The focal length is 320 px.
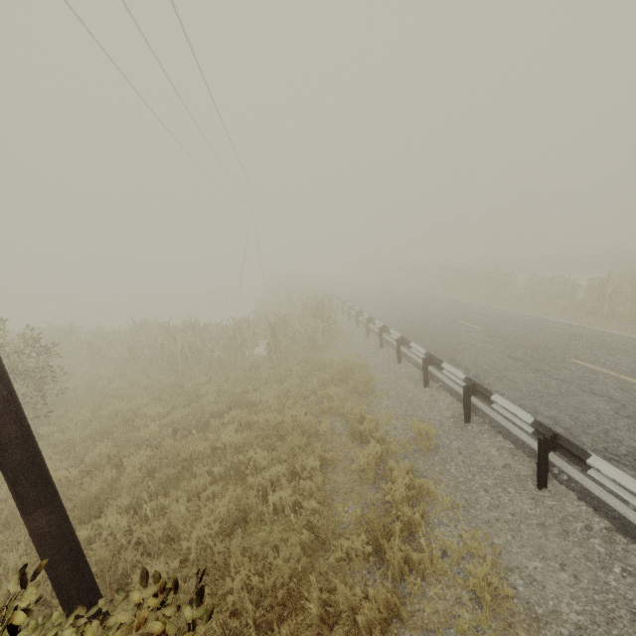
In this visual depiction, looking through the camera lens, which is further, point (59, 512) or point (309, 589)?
point (309, 589)

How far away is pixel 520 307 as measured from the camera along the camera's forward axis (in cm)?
1739

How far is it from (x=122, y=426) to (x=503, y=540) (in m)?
8.33

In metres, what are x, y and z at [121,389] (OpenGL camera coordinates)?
(-6.68, -2.42, -10.83)

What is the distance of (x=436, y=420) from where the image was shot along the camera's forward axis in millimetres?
7141

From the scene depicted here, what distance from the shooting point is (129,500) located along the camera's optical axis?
5.27 meters

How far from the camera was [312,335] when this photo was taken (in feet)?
45.7

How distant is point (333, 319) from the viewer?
47.3ft

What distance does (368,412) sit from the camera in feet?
25.7

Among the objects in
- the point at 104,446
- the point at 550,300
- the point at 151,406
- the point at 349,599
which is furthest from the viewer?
the point at 550,300

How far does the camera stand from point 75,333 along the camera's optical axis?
655 inches

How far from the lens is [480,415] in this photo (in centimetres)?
700

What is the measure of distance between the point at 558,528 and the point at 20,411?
6.30 m

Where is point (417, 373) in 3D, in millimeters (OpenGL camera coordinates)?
(3087, -1705, -9828)

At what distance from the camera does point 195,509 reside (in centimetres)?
524

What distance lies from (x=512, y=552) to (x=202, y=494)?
4.62 m

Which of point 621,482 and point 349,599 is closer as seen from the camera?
point 349,599

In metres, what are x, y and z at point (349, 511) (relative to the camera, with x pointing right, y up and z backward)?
(0.49, -3.02, -4.96)

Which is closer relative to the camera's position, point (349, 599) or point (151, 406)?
point (349, 599)

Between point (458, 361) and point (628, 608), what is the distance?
6977 millimetres

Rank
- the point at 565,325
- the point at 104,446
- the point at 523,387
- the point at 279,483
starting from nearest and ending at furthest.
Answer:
the point at 279,483, the point at 104,446, the point at 523,387, the point at 565,325
